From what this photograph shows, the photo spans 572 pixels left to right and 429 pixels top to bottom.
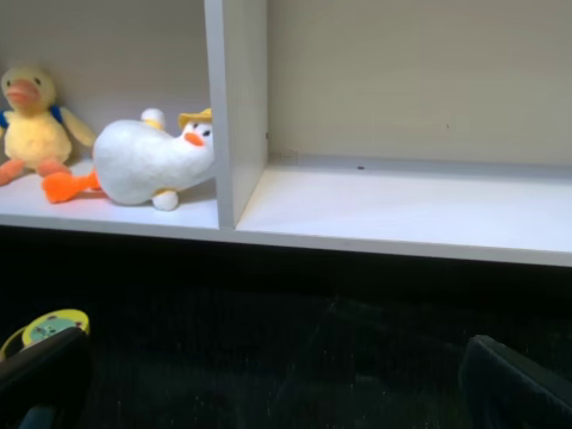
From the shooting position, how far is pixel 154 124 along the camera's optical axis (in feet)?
1.188

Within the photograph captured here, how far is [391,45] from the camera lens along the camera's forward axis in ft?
1.403

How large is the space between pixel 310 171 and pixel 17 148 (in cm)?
31.9

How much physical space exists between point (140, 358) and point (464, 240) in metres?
0.278

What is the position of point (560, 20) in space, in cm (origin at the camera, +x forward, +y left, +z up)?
(40.4, -28.0, 19.8)

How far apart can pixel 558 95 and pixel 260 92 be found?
32.7 cm

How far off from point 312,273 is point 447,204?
5.95 inches

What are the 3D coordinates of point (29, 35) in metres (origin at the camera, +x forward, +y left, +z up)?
(0.438, 0.294, 0.205)

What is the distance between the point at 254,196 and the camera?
0.387 meters

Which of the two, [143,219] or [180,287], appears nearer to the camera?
[143,219]

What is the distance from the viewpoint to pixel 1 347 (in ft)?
1.061

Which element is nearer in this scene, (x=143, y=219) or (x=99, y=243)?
(x=143, y=219)

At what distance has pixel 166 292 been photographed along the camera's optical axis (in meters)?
0.390

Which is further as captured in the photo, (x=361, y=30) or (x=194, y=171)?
(x=361, y=30)

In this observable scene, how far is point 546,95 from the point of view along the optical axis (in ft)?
1.427

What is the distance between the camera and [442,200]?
380 mm

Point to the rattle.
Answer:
(48,328)

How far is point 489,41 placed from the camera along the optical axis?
1.368ft
